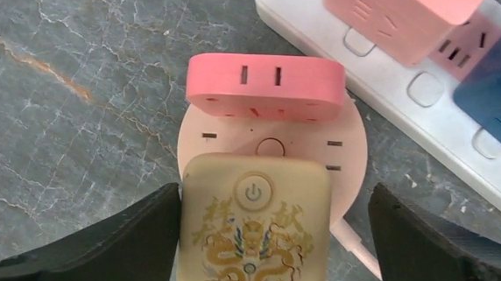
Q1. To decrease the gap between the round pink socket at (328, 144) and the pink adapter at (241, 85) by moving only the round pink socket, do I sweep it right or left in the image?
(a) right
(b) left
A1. b

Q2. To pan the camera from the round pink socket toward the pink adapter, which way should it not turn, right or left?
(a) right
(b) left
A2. a

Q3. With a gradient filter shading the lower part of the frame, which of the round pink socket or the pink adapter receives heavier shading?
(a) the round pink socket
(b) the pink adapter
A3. a

